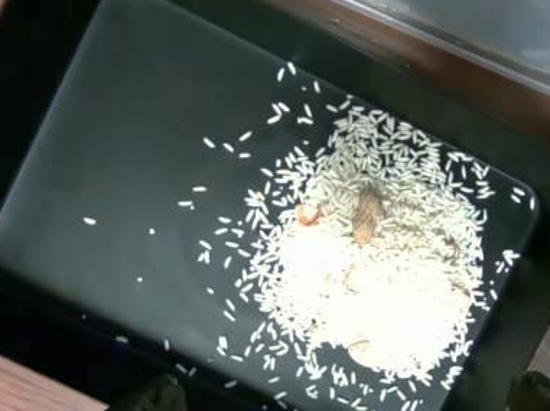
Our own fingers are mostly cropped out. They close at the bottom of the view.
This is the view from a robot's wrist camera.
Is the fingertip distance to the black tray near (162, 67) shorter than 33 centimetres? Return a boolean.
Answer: True
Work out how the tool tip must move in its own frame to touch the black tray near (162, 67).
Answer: 9.0 centimetres left, 4.4 centimetres up, 17.5 centimetres forward
